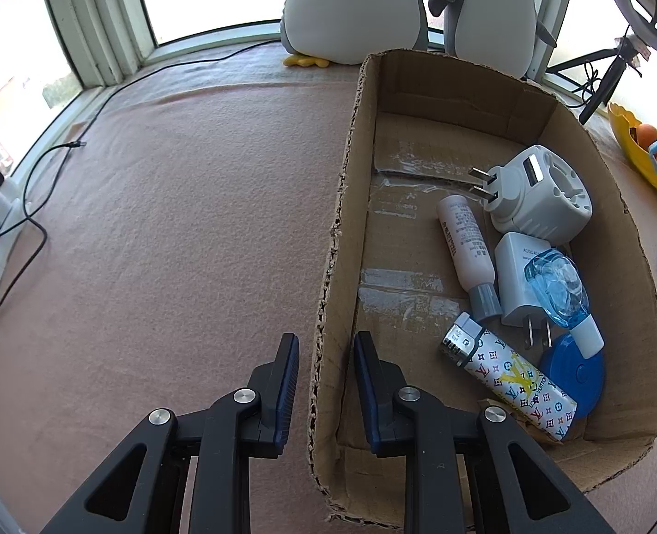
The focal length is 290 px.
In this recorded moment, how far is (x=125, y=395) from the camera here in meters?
0.120

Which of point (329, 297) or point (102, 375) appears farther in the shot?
point (102, 375)

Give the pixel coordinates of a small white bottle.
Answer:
[466, 248]

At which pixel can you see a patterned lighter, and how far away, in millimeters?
[512, 377], 100 millimeters

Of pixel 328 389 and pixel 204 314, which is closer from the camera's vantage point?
pixel 328 389

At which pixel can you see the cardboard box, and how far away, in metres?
(332, 257), 0.087 metres

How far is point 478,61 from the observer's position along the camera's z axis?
25.3 cm

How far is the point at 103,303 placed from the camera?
14.5 centimetres

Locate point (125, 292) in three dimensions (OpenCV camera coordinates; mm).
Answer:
(-131, 16, 149)

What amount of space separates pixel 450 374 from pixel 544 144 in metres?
0.220

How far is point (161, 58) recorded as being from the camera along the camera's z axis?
1.110 ft

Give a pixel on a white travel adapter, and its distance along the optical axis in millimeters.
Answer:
(540, 201), 116 millimeters

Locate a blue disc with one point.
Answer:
(577, 377)

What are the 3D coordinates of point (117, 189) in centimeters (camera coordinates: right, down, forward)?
(-18.5, -6.8, 19.2)

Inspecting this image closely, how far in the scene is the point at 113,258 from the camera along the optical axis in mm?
161

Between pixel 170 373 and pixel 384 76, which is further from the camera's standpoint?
pixel 384 76

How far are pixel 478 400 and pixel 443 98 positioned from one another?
0.222 metres

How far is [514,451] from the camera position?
0.051m

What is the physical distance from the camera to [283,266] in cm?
15.5

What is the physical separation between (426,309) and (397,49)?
0.188 metres

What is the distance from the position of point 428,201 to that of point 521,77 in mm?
356

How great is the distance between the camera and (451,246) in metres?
0.145
